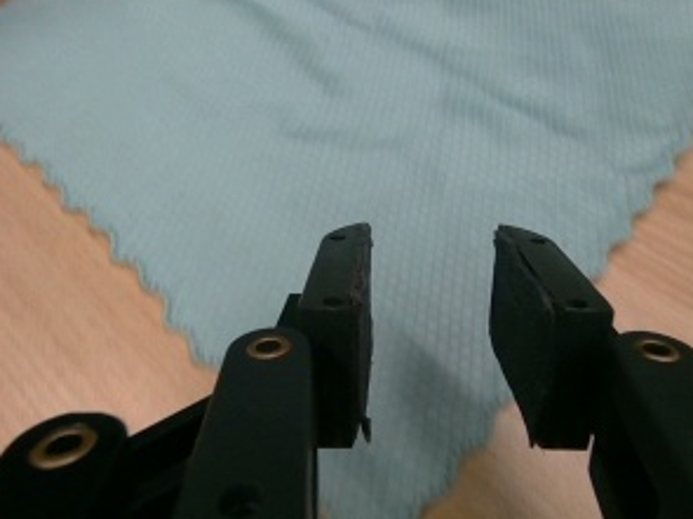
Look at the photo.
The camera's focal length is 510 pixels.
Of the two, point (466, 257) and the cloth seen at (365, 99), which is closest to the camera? Point (466, 257)
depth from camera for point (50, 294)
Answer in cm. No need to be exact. 15 centimeters
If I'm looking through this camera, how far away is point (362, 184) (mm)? 158 millimeters
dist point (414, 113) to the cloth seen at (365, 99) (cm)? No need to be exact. 2 centimeters
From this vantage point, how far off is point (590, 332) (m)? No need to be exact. 0.07 meters
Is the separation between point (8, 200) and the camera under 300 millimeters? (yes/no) Yes
